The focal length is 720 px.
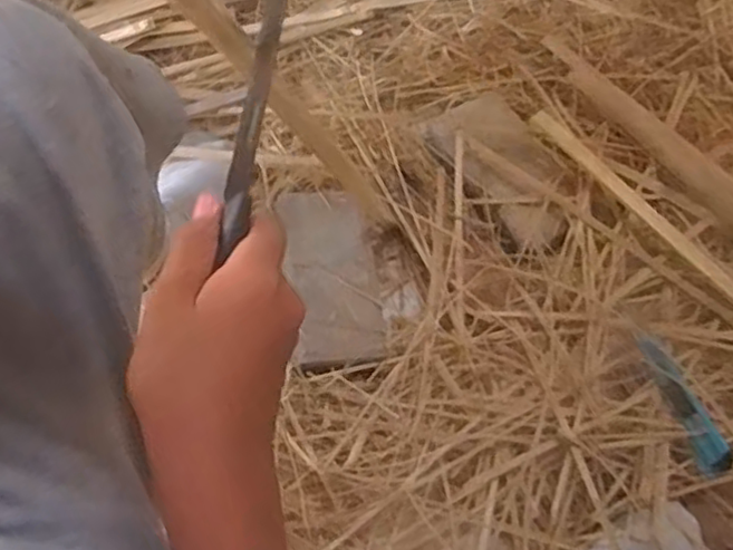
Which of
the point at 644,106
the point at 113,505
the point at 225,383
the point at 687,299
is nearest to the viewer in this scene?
the point at 225,383

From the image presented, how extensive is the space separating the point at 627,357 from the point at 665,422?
0.228 ft

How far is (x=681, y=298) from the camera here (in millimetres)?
832

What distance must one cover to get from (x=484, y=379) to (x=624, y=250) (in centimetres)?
22.5

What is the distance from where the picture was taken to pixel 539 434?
0.745 meters

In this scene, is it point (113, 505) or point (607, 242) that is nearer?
point (113, 505)

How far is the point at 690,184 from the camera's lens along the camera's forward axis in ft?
2.875

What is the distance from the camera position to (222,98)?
907 mm

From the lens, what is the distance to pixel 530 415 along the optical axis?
29.71 inches

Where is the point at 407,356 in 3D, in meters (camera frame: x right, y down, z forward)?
(0.041, 0.085, 0.793)

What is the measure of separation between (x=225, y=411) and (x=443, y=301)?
0.509m

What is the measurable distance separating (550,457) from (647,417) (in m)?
0.107

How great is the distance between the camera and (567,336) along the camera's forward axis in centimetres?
79.9

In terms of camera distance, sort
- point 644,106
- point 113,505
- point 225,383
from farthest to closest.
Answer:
point 644,106
point 113,505
point 225,383

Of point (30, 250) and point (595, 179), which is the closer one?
point (30, 250)

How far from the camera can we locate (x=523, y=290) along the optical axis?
2.729 ft

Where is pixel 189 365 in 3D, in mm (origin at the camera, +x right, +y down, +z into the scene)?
(-80, 40, 318)

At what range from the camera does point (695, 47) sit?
96.9 centimetres

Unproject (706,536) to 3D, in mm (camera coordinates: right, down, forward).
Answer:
(329, 253, 777)

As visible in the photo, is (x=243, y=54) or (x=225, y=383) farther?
(x=243, y=54)

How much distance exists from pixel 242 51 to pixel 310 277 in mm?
464

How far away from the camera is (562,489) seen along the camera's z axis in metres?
0.734

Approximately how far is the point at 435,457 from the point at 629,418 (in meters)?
0.194
